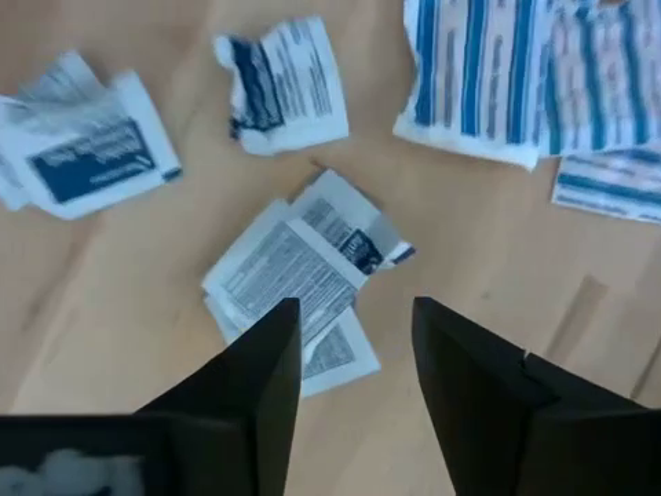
Check whether the distance from the camera to pixel x=152, y=39 exceeds 27 cm. Return JSON. Answer: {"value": false}
Estimate depth: pixel x=265, y=59. (in cm) Return JSON. Answer: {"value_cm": 15.8}
Depth estimate for pixel x=70, y=68, please. (in cm) Return JSON. Answer: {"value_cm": 14.8}
Tell me how far into the scene pixel x=6, y=256 sits, measured from the camera. (in cm) Return JSON. Answer: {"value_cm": 15.7}
How far back from the lens is pixel x=415, y=380 (cm)? Return JSON. Answer: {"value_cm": 17.8}
Pixel x=306, y=182 is how far from the camera (cm)? Return JSON. Answer: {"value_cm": 16.7}
How far back from the lens is pixel x=456, y=201 (cm)? Return JSON. Answer: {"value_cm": 17.4}
Please compute the straight-line distance between pixel x=415, y=380 and pixel x=152, y=39. (in cm) Return JSON. Answer: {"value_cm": 16.1}
